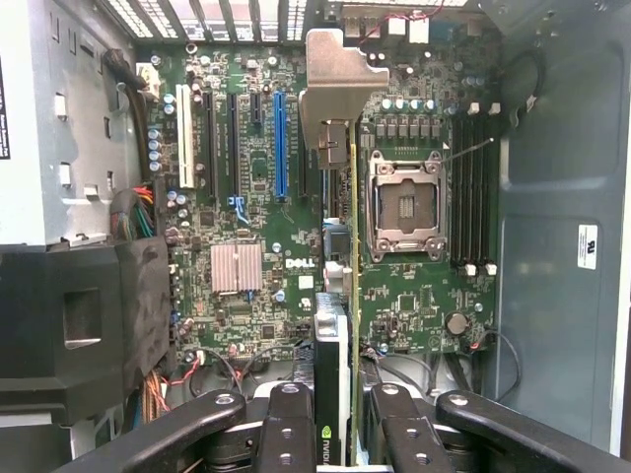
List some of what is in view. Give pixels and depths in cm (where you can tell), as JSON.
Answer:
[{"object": "gpu", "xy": [339, 94]}, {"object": "motherboard", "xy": [238, 187], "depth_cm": 34.5}, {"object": "empty processor socket", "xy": [404, 201], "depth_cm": 36.0}]

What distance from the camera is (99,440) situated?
0.823ft

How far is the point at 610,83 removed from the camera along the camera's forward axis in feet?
0.812

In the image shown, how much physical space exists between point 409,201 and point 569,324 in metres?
0.160

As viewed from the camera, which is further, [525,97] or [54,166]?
[525,97]

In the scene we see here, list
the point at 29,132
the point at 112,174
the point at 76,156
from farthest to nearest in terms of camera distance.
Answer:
the point at 112,174
the point at 76,156
the point at 29,132

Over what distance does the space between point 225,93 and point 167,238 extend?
137mm

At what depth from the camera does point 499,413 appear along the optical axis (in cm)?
9.3

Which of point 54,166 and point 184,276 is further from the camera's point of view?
point 184,276

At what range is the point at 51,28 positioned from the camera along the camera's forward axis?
0.212 m

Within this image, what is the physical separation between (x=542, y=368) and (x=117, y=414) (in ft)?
1.093

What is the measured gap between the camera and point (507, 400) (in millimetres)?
362

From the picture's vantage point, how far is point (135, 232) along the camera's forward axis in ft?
0.924

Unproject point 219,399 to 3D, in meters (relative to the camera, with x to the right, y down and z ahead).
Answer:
(-0.024, 0.041, 0.099)

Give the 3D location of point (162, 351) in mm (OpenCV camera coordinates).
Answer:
(-122, 88, 309)

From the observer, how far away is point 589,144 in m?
0.266

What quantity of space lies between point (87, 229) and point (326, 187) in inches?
7.55

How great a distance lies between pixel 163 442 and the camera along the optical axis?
80 millimetres
